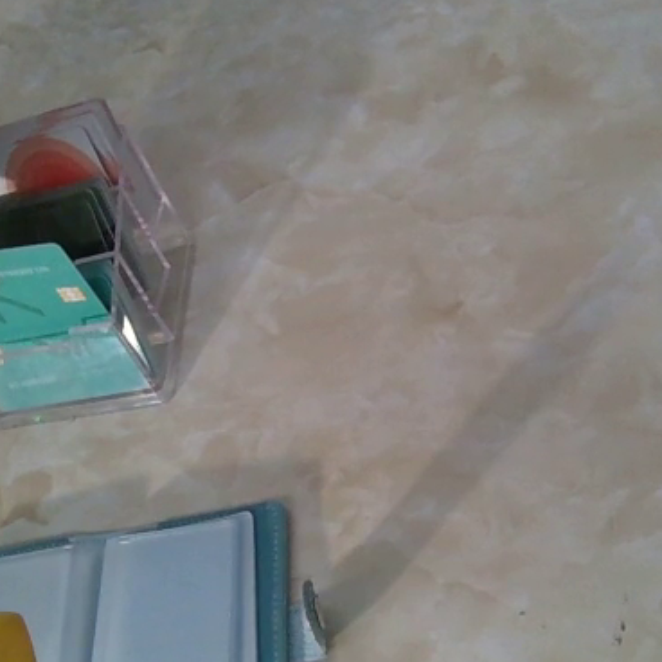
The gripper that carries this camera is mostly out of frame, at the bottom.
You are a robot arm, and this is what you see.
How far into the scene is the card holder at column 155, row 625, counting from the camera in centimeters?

27.1 cm

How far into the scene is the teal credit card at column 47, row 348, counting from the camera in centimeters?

31.8 cm

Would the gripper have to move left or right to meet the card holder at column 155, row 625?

left

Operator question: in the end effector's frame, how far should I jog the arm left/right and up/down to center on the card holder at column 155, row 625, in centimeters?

8.6 cm to the left, 13.0 cm down

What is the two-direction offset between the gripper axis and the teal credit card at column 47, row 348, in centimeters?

14.9 cm to the left, 5.2 cm down

